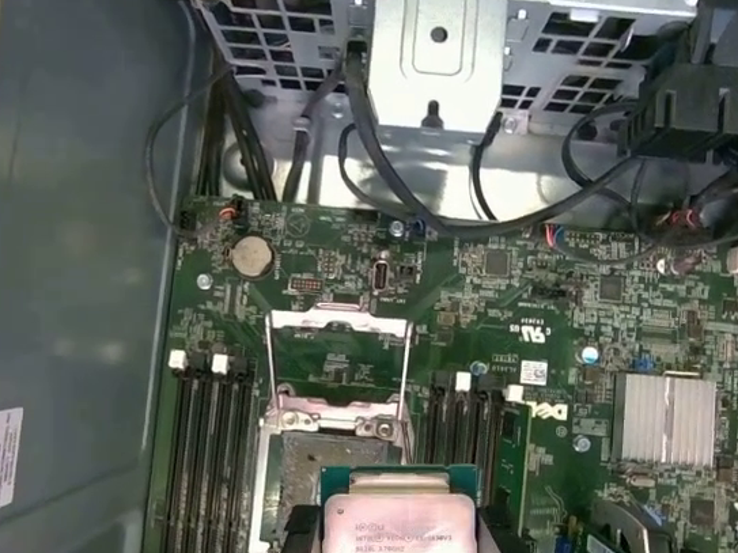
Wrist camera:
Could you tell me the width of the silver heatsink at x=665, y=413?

47 mm

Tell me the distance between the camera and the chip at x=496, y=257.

272 mm

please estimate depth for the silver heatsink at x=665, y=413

255 mm

